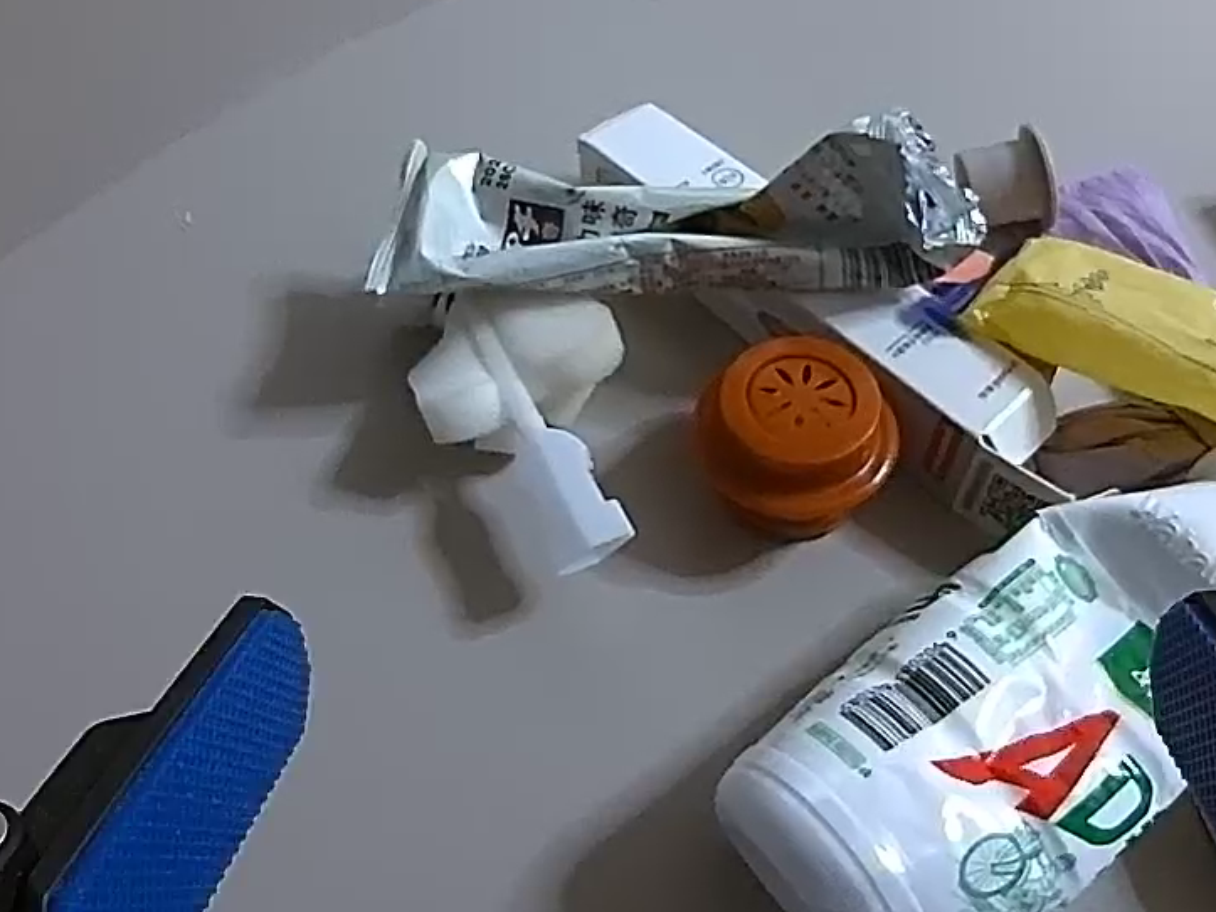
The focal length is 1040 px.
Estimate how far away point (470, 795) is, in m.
0.19
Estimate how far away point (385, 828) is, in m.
0.18
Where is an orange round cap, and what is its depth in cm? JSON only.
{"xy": [793, 421], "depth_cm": 21.6}
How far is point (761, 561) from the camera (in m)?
0.23
